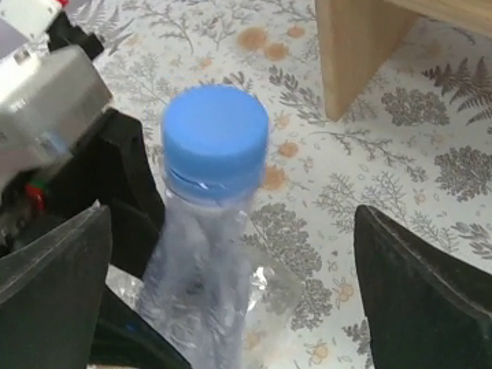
How much jaw opening does the cap @ (215, 124) require? (in centimeters) -> around 3.0 cm
Now find how far the cap @ (215, 124) is from the bottle @ (195, 295). (in centimeters) -> around 9.2 cm
How far away does the cap @ (215, 124) sit from the point where this was shot? (in centimeters) -> around 15.8 cm
